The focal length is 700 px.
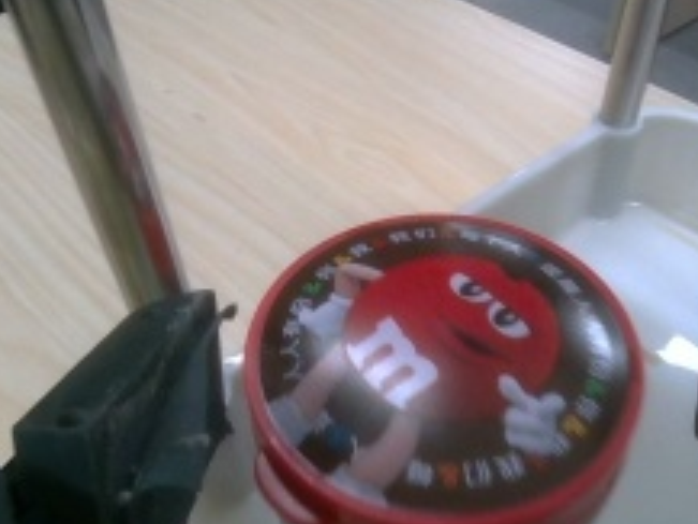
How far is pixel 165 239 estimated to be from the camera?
4.77 inches

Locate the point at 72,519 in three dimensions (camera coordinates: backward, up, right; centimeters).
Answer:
(-6.6, -2.4, -2.6)

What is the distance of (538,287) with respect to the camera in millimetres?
102

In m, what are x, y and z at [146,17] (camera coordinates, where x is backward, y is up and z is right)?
(-0.456, 0.154, -0.127)

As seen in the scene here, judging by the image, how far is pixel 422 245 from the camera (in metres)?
0.112

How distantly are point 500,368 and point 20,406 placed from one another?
0.682ft

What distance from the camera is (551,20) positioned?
178.6cm

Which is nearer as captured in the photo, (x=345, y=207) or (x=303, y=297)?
(x=303, y=297)

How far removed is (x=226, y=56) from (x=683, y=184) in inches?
10.91

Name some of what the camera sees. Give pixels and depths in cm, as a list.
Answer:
- chrome post [82,110]: 10.0 cm

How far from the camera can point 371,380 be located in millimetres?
91

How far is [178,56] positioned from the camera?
1.378 feet

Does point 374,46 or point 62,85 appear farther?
point 374,46

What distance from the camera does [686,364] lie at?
203 mm

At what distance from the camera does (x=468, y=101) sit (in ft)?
1.234

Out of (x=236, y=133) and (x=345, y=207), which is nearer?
(x=345, y=207)

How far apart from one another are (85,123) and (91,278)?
20.2 cm

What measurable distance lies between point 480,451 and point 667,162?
0.190 meters
